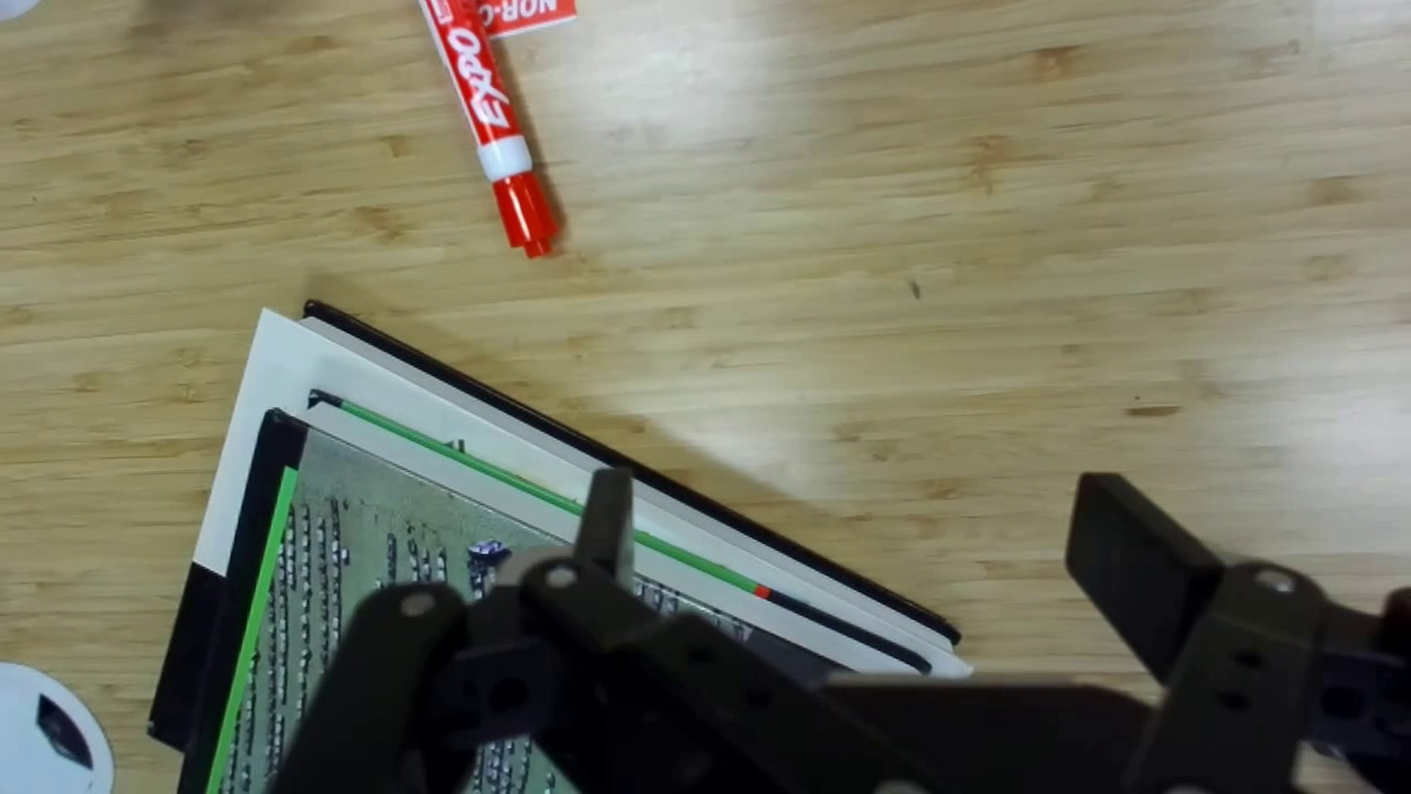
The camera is 29 centimeters above the table.
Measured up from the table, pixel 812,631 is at 3 centimeters.
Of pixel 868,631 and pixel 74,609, pixel 868,631 is higher.
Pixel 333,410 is 4 centimeters above the table.
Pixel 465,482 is 5 centimeters above the table.
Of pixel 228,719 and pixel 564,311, pixel 564,311 is lower.
